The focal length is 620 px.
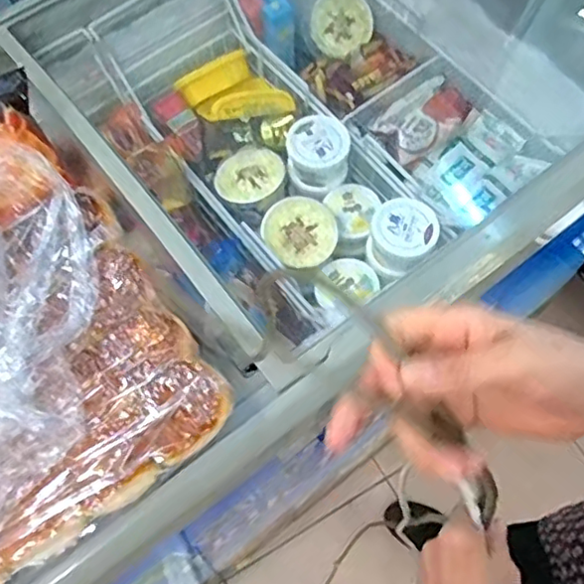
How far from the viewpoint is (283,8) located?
0.955m

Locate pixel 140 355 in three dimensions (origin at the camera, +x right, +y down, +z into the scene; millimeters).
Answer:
(-122, 51, 502)

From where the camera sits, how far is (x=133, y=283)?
0.529 metres

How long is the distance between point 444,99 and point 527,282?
25.76 inches

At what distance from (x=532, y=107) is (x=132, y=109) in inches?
22.92

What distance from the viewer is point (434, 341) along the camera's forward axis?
0.304m

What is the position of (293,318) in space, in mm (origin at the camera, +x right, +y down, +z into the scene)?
(2, 34, 793)

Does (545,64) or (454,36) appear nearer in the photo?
(545,64)

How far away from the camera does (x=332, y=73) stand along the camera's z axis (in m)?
0.941

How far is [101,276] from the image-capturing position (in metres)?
0.531

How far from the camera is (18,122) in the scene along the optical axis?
0.612 meters

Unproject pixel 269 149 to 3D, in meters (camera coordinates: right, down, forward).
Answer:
(-0.032, -0.208, 0.913)

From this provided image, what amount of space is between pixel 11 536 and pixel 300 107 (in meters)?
0.698

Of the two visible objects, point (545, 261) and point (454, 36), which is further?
point (545, 261)

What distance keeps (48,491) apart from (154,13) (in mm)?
719

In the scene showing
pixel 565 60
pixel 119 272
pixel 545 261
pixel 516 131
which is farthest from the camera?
pixel 545 261

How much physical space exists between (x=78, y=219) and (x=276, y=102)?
0.483 meters

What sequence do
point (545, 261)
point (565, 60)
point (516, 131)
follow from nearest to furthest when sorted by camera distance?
point (565, 60)
point (516, 131)
point (545, 261)

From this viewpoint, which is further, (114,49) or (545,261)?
(545,261)

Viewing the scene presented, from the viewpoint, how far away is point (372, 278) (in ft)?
2.677

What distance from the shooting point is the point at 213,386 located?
478 mm

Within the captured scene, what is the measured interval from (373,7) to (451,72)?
18.1 centimetres

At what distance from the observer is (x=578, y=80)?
0.800 meters
